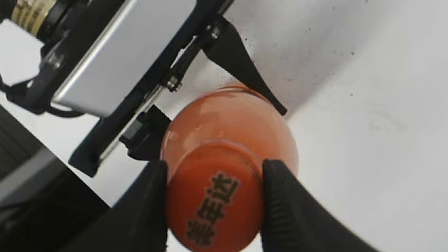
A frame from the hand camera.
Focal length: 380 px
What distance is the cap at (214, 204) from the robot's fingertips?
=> Approx. 0.5 inches.
